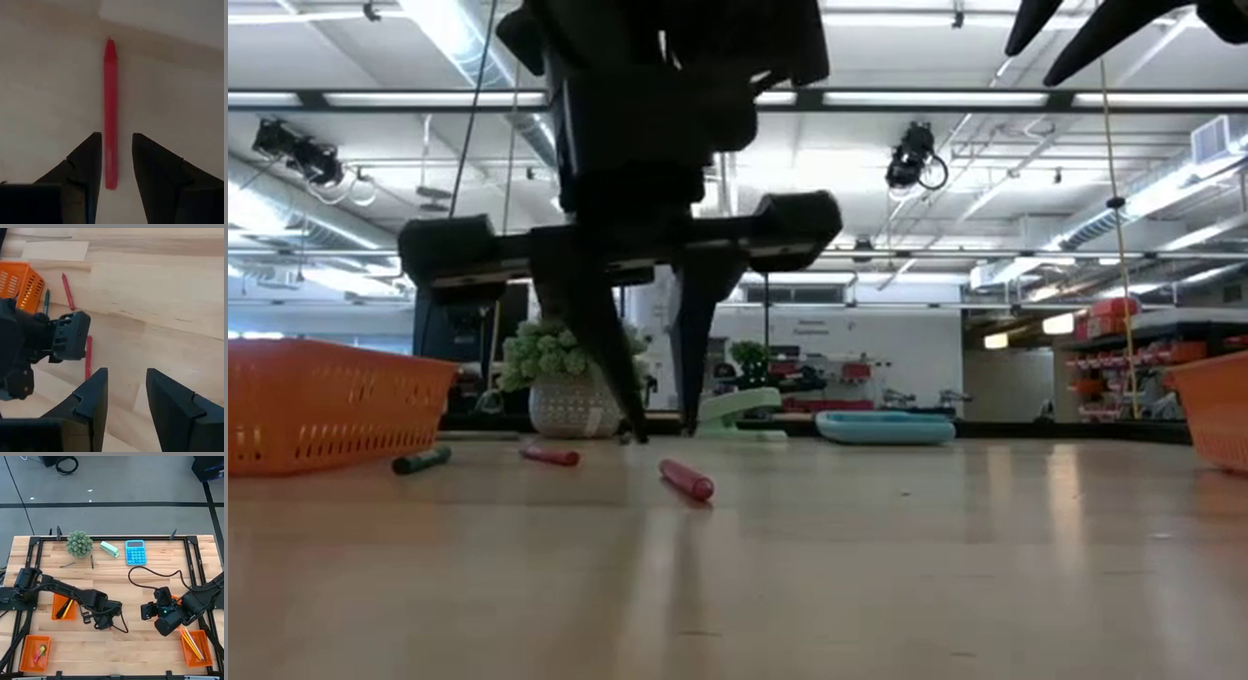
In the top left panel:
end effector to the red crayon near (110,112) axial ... 0.02 metres
